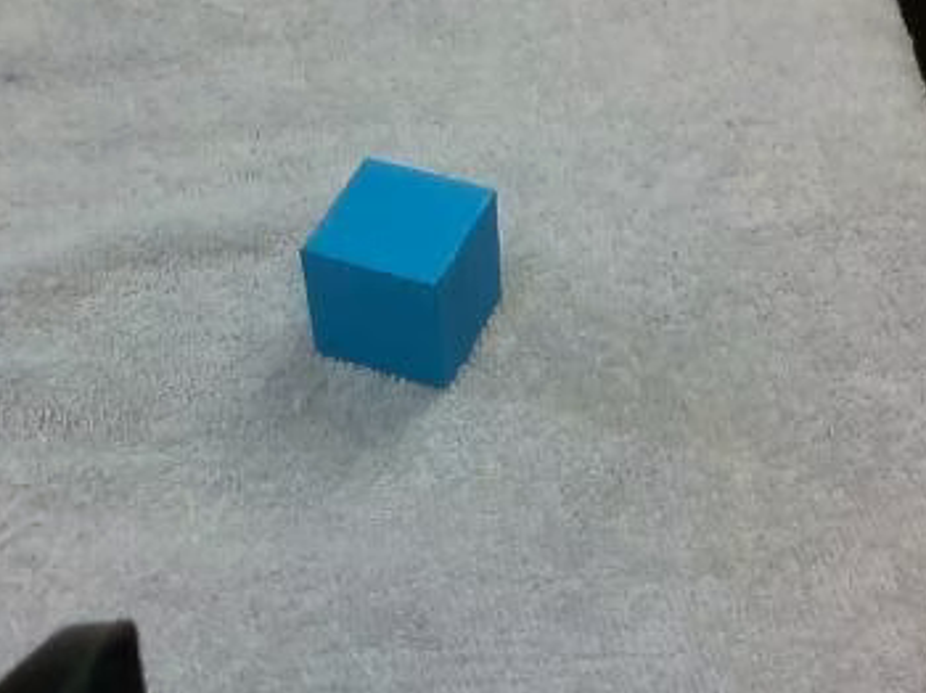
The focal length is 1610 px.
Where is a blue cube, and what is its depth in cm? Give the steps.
Pixel: (400, 257)
Endpoints: (373, 366), (430, 173)
Size in pixels = sqrt((430 - 373)^2 + (366 - 173)^2) = 201 px
True size ≈ 5.5 cm
Distance = focal length * true size / size in pixels = 1610 * 5.5 / 201 = 44.1 cm
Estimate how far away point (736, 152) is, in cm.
49.8
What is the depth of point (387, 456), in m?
0.42
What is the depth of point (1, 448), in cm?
42.9
